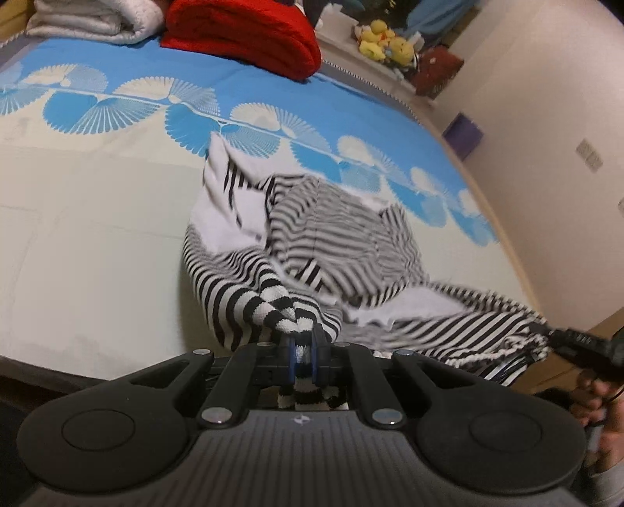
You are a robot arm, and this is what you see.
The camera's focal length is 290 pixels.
Question: what is distance of the bed cover @ (97, 234) to the camera
(in millimeters)
Not visible? Then just say N/A.
Answer: 307 mm

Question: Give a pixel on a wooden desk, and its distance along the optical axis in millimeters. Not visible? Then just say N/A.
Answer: N/A

